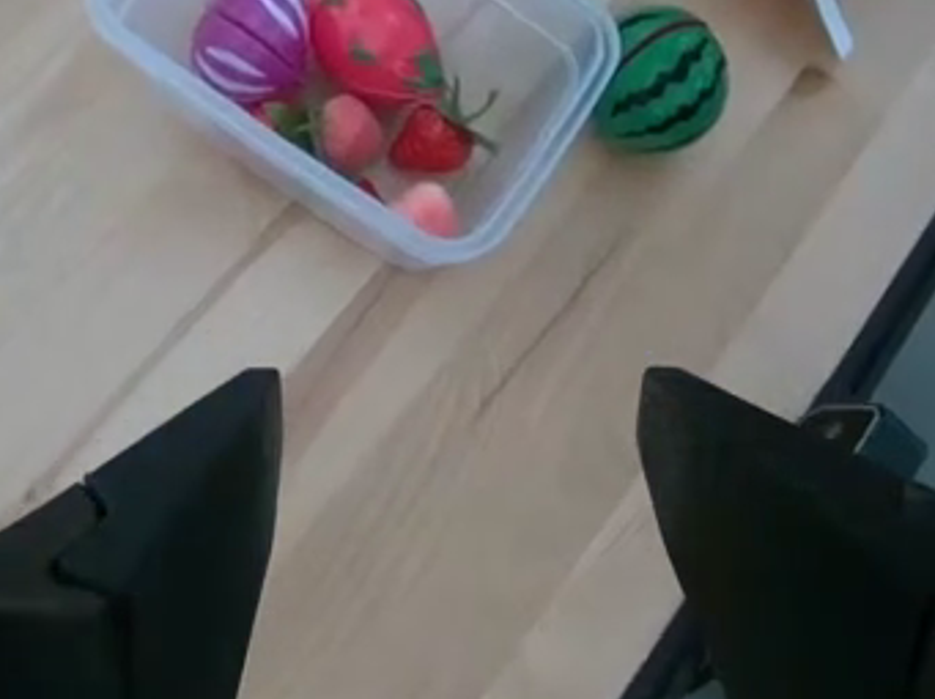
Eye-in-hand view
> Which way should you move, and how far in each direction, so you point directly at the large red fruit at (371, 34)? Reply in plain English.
Move 0.7 inches to the left and 0.8 inches up to align with the large red fruit at (371, 34).
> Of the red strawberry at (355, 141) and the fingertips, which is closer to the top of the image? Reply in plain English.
The red strawberry at (355, 141) is nearer the top of the image than the fingertips.
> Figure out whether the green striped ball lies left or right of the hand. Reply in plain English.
Hmm, right.
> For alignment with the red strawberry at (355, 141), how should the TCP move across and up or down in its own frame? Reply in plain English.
The sideways and vertical offset from the gripper's axis to the red strawberry at (355, 141) is 1.0 inches to the left and 0.9 inches down.
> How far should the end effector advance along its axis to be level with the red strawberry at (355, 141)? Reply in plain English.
Something like 10.4 inches.
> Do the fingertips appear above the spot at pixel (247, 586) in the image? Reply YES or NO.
YES.
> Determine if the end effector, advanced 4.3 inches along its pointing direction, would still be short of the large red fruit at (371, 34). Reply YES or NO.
YES.
